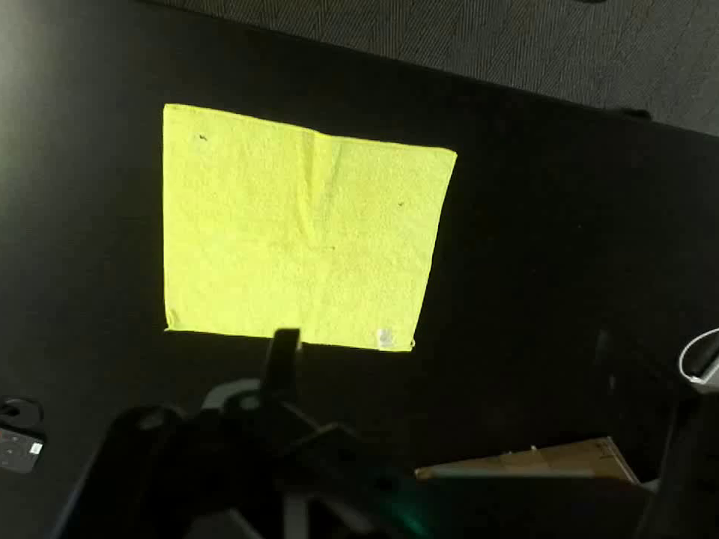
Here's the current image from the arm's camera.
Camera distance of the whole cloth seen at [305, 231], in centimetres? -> 73.7 cm
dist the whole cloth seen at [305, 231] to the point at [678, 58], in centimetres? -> 129.0 cm
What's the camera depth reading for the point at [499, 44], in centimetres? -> 142.7 cm
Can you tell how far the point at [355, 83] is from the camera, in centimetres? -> 64.8 cm
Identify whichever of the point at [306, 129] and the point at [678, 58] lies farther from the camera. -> the point at [678, 58]
